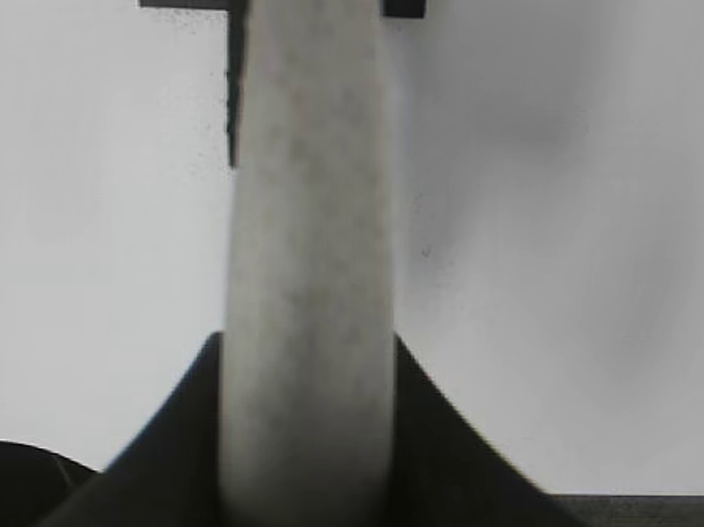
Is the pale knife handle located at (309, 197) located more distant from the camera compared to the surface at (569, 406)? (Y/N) N
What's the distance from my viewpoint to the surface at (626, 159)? The camera is 25.4 centimetres from the surface at (626, 159).
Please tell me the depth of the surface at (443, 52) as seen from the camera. I'd estimate 22.8 centimetres.
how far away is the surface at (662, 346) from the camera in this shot I'd estimate 29.6 centimetres.
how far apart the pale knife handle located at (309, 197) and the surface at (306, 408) Straight line: 2.2 centimetres.
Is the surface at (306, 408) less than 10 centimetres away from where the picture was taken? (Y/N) Y
